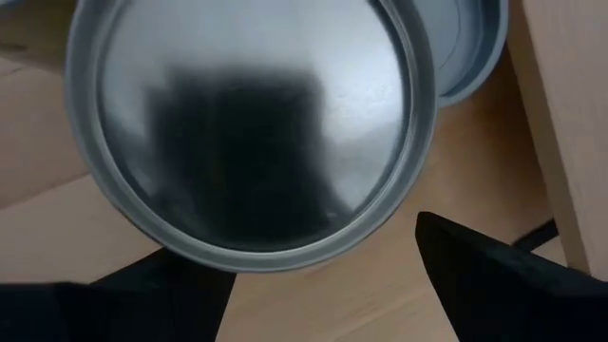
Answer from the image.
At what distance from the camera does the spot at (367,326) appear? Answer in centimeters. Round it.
That's 19 cm.
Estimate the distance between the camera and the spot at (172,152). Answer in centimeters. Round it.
6 cm, roughly.
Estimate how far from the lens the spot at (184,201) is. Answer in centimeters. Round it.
Maybe 6 cm.
